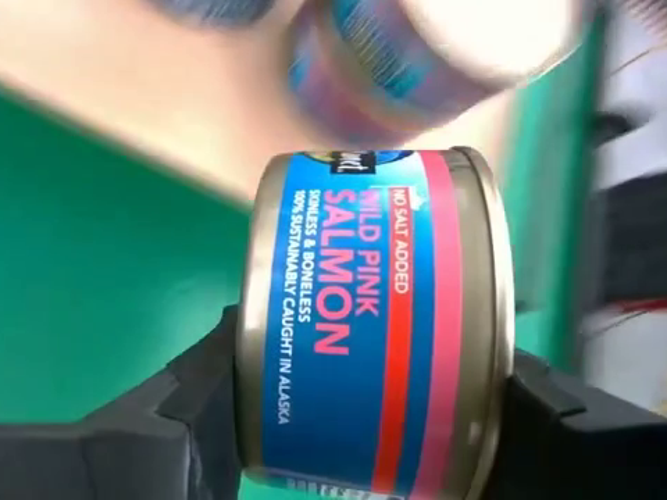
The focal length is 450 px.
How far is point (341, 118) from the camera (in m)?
0.190
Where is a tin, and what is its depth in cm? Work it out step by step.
Pixel: (374, 356)
Endpoints: (240, 318), (511, 325)
Span in pixels = sqrt((511 - 240)**2 + (325 - 318)**2) = 271 px
Physical span ~ 4.5 cm
Depth = focal length * physical span / span in pixels = 450 * 4.5 / 271 = 7.5 cm
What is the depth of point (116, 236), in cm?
30.9
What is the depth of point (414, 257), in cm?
7.6
